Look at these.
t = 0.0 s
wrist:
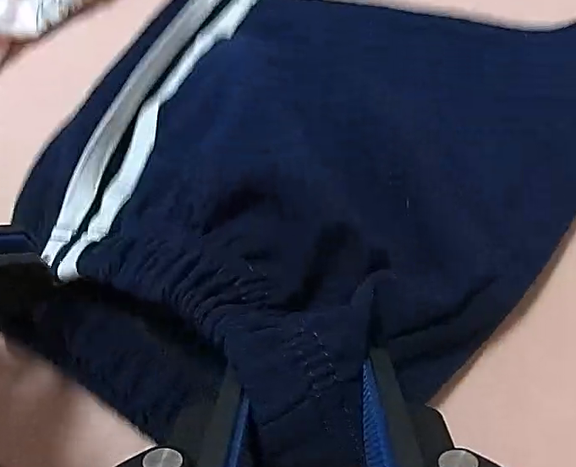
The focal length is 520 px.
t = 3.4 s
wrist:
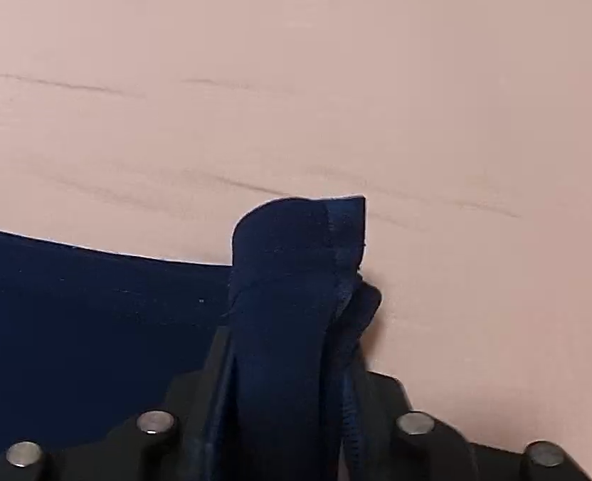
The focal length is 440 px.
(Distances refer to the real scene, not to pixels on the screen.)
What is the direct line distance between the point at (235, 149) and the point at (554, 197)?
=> Roughly 16.8 centimetres
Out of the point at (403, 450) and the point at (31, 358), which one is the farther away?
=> The point at (31, 358)
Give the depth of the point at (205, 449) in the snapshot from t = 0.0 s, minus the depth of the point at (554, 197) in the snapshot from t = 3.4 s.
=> -12.1 centimetres
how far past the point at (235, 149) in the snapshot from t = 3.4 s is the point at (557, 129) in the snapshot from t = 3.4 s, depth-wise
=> Roughly 3.2 centimetres
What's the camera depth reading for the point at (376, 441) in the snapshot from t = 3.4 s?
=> Roughly 7.9 centimetres
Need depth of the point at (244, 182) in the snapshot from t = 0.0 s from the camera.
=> Roughly 17.8 centimetres
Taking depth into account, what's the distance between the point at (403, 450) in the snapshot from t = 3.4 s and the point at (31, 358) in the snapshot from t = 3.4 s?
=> Roughly 13.4 centimetres
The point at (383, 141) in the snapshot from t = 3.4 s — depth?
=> Roughly 21.0 centimetres
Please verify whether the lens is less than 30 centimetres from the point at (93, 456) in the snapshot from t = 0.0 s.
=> Yes
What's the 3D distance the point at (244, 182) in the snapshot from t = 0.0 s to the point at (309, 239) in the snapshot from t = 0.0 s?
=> Roughly 3.2 centimetres
